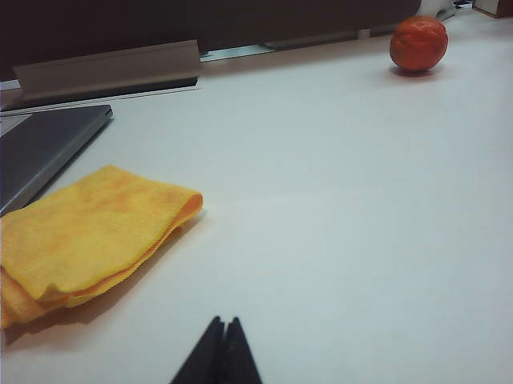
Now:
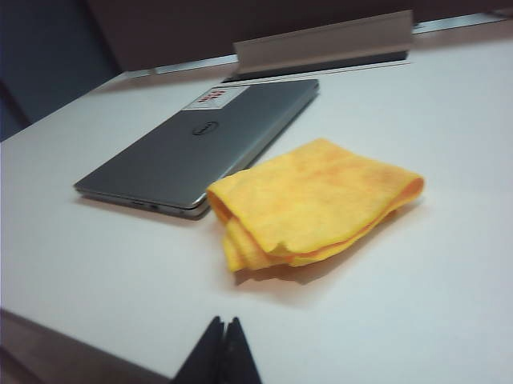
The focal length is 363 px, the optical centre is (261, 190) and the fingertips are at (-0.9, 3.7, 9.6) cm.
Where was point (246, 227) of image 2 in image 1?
[12, 276]
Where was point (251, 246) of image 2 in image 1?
[20, 297]
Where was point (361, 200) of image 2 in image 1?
[147, 223]
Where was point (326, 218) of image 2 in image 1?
[110, 247]
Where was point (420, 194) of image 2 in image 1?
[201, 208]
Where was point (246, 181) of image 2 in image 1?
[17, 223]
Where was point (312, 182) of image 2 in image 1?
[98, 212]
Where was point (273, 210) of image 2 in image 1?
[49, 249]
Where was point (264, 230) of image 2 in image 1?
[34, 275]
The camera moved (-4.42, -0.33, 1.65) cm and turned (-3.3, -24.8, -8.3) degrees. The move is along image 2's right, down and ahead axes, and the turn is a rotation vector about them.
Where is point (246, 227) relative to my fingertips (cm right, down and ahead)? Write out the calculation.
Same point in image 1: (12, 276)
Lens distortion: small
Without the rotation = (12, 276) rotated by (3.3, 24.8, 8.3) degrees = (194, 221)
Shift in x = 194 − 246 = -52 px
Pixels from centre = 194 − 261 = -67 px
Depth = (focal length × move right − pixels from centre × move ahead) ÷ shift = (363 × (-4.42) − (-67) × 1.65) ÷ (-52) = (-1604.46 − (-110.55)) ÷ (-52) = -1493.91 ÷ (-52) = 28.7 cm
Right of the camera = (x − centre x) × depth ÷ focal length = (246 − 261) × 28.7 ÷ 363 = -1.2 cm
Down from the camera = (y − centre y) × depth ÷ focal length = (227 − 190) × 28.7 ÷ 363 = 2.9 cm
From the fingertips = (right, down, depth) − fingertips = (-1.2, 2.9, 28.7) − (-0.9, 3.7, 9.6) = (-0.3, -0.8, 19.1) cm
If I closed now, would that point be between the fingertips? no
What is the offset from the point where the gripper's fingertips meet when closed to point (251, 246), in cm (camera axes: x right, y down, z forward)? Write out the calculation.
Same point in image 1: (20, 297)
Lens distortion: small
Without the rotation = (20, 297) rotated by (3.3, 24.8, 8.3) degrees = (197, 240)
Shift in x = 197 − 251 = -54 px
Pixels from centre = 197 − 261 = -64 px
Depth = (focal length × move right − pixels from centre × move ahead) ÷ shift = (363 × (-4.42) − (-64) × 1.65) ÷ (-54) = (-1604.46 − (-105.6)) ÷ (-54) = -1498.86 ÷ (-54) = 27.8 cm
Right of the camera = (x − centre x) × depth ÷ focal length = (251 − 261) × 27.8 ÷ 363 = -0.8 cm
Down from the camera = (y − centre y) × depth ÷ focal length = (246 − 190) × 27.8 ÷ 363 = 4.3 cm
From the fingertips = (right, down, depth) − fingertips = (-0.8, 4.3, 27.8) − (-0.9, 3.7, 9.6) = (0.1, 0.6, 18.2) cm
If I closed now, would that point be between the fingertips? no
